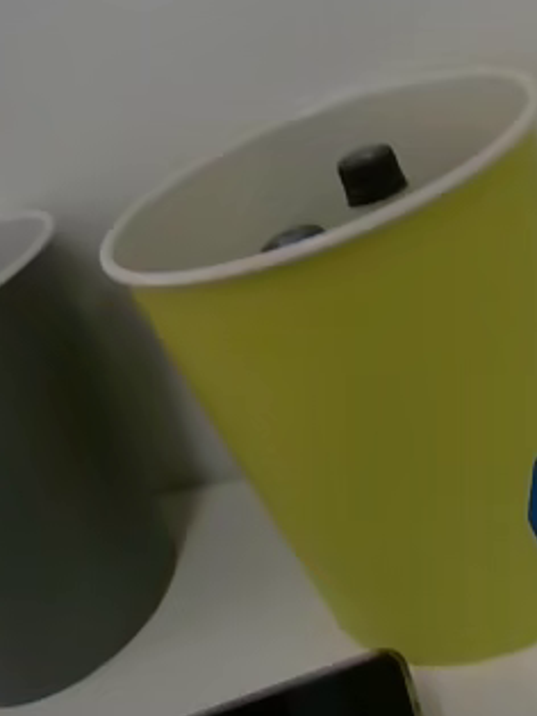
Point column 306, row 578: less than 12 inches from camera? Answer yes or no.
no
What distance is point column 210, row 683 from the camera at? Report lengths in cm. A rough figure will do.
49 centimetres
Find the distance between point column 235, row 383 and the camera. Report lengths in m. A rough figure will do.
0.37 metres
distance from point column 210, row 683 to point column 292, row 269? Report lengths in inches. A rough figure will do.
10 inches
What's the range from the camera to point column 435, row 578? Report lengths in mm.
407 millimetres
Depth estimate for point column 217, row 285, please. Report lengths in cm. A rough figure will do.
33 centimetres
